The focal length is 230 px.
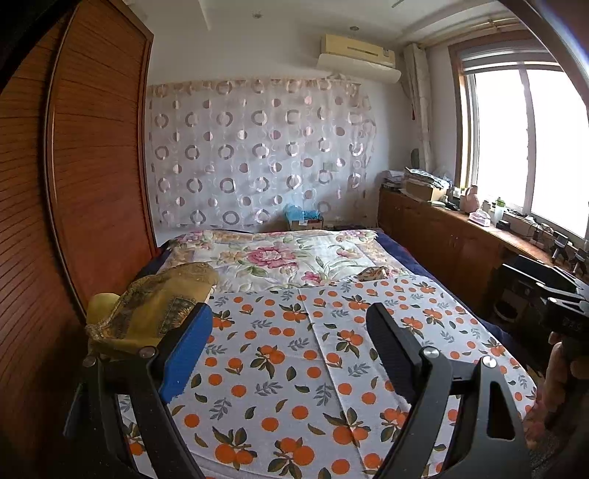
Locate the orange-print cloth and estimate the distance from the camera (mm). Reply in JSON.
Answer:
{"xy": [295, 369], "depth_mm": 305}

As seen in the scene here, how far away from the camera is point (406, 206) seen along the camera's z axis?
1874mm

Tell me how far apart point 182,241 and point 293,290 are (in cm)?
107.6

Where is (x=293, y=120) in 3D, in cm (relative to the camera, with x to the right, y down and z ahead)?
(4.6, -119.4, 189.0)

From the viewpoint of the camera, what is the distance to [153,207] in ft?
6.485

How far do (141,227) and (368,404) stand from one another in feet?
4.174

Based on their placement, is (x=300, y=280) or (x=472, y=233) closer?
(x=300, y=280)

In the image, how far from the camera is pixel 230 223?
2186 mm

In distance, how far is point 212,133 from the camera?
1808 millimetres

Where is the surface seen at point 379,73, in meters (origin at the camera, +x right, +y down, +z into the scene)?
(0.900, -1.738, 1.626)

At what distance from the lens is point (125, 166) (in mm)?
849

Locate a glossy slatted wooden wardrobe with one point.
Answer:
[74, 184]

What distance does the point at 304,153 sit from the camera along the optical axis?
6.672ft

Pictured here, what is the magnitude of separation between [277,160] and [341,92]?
37.96 inches

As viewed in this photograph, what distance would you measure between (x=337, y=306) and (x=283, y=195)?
184.7 centimetres

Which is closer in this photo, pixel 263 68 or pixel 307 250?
pixel 307 250

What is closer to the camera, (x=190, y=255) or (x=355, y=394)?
(x=355, y=394)

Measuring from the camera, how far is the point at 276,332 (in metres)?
0.376

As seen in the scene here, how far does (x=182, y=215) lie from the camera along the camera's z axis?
6.783 ft
